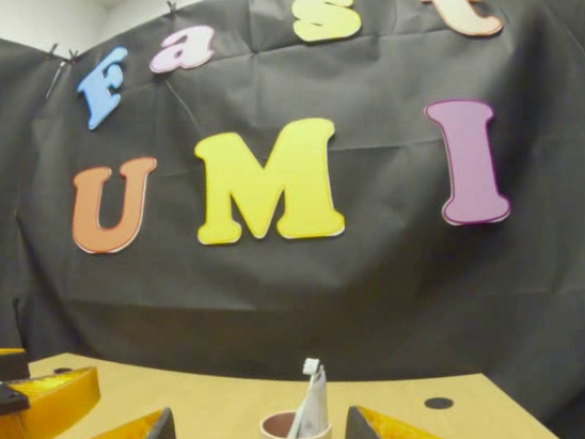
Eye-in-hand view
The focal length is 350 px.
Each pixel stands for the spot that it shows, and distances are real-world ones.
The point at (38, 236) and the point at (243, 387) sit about 88 cm from each other.
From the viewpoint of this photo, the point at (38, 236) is 93 cm away.
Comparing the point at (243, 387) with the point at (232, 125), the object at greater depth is the point at (232, 125).
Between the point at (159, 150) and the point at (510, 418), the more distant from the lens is the point at (159, 150).
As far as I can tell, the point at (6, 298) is 87 cm from the camera.
